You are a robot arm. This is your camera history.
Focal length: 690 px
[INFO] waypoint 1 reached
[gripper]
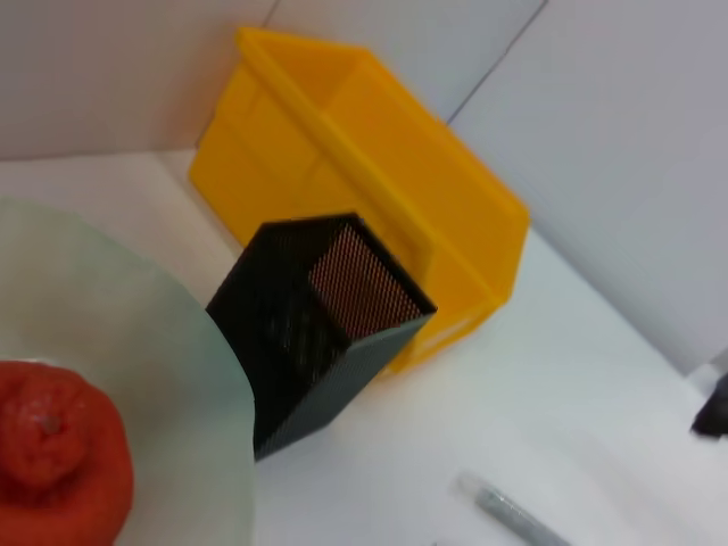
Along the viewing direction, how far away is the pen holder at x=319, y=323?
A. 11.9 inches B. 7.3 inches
A.

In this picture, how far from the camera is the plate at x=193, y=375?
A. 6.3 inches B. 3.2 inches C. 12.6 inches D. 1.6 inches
C.

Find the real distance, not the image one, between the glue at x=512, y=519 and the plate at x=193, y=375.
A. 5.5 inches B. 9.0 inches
B.

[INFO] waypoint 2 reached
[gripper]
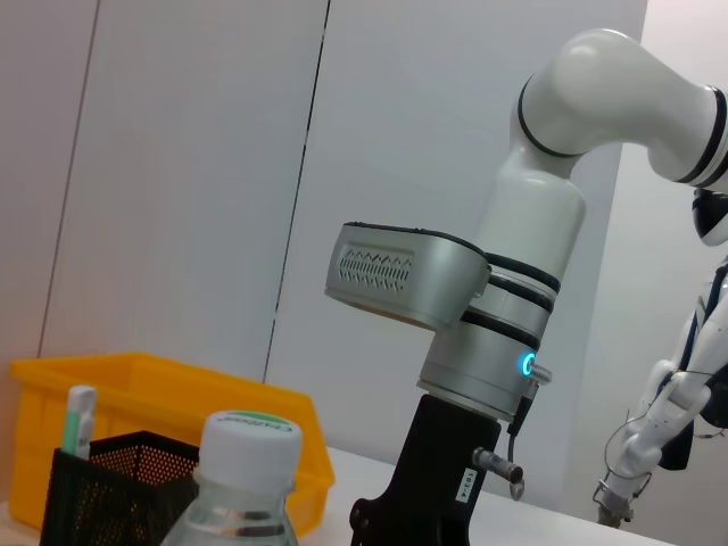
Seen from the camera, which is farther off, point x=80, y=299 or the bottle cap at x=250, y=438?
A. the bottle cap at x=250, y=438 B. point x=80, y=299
B.

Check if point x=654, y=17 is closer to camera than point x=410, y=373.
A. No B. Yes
A.

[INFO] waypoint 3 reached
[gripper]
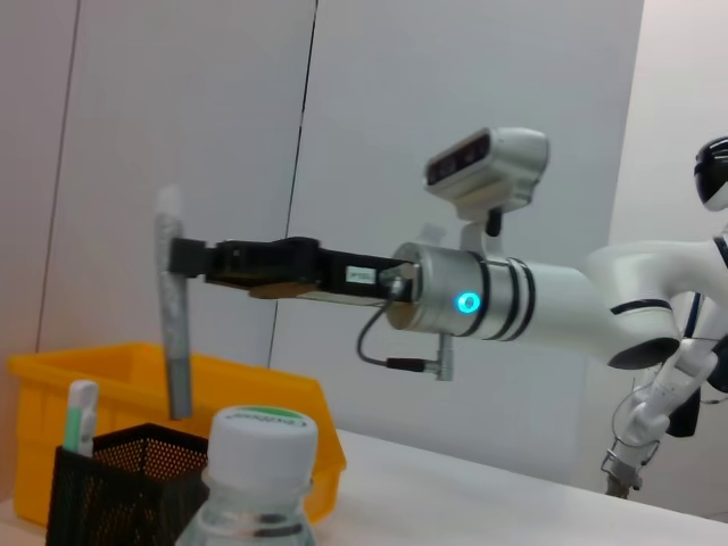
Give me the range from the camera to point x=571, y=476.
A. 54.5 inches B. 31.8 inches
B.

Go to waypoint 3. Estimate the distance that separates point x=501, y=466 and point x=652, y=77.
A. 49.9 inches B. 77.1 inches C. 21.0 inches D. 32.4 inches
B.

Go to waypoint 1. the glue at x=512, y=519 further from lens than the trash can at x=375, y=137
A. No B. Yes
A.

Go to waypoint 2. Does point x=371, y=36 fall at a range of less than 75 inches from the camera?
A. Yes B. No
A.

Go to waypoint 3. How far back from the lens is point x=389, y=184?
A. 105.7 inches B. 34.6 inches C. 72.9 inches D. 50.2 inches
B.

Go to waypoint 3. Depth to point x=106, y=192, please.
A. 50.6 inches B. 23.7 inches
B.

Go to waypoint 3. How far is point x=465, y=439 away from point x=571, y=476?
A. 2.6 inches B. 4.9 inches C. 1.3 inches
B.

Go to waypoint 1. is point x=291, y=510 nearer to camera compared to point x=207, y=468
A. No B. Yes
A.

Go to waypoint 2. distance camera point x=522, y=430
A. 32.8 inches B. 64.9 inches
A.

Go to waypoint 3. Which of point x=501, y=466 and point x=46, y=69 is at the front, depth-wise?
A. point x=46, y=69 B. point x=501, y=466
A.

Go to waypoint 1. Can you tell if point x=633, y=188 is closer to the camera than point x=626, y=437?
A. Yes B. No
B.

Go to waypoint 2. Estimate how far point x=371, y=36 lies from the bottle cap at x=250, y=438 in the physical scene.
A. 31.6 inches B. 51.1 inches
A.

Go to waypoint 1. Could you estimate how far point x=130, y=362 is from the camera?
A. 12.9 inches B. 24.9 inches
A.

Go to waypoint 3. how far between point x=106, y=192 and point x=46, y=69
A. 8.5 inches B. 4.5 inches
B.

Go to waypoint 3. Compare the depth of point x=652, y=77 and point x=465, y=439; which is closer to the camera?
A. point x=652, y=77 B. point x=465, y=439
B.

